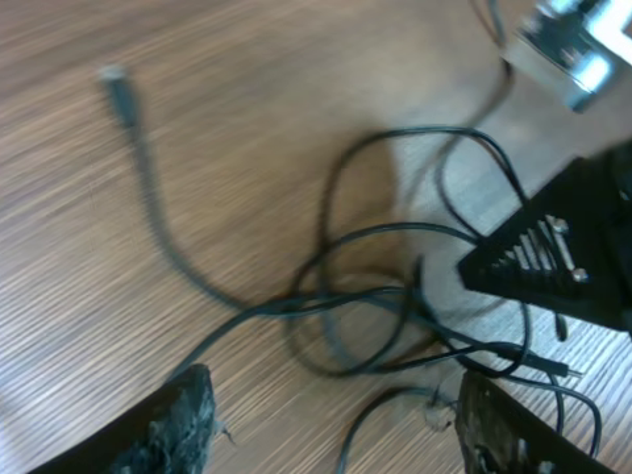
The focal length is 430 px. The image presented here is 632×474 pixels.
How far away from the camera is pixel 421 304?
237 millimetres

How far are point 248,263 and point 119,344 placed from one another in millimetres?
66

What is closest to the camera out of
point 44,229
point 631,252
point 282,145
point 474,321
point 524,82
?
point 631,252

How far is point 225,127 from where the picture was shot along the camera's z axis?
0.215 metres

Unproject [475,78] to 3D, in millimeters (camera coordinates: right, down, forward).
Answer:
(102, -101, 265)

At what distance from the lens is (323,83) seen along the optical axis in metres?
0.233

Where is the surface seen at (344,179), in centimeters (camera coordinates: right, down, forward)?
(1.6, -3.1, 23.1)

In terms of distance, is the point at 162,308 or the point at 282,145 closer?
the point at 162,308

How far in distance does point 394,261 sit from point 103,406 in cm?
15.4

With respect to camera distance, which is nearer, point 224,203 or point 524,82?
point 224,203

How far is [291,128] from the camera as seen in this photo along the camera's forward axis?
0.739 feet

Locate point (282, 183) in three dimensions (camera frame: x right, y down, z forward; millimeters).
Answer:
(-17, -27, 221)

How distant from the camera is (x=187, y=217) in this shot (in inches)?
8.10

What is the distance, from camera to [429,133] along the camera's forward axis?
0.820 ft

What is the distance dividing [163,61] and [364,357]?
17.9cm

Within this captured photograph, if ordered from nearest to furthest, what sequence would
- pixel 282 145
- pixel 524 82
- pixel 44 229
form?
pixel 44 229, pixel 282 145, pixel 524 82

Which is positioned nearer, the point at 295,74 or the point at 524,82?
the point at 295,74

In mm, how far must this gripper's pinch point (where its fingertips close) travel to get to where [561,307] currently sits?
120

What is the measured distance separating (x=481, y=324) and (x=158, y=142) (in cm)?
20.1

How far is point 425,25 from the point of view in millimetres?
257

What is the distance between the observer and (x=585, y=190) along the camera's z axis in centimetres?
14.6

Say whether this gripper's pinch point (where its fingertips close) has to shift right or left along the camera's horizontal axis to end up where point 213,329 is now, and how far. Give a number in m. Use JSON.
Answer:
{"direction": "left", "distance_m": 0.052}

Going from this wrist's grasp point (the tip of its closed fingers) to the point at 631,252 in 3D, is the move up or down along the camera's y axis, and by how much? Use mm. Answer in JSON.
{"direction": "up", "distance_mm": 29}

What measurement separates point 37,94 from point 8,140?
0.93 inches

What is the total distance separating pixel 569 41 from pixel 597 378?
22.8cm

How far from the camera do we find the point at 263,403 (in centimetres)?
20.7

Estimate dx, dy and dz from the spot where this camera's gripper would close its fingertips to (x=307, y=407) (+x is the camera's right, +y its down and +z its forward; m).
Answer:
(-0.009, 0.051, 0.118)
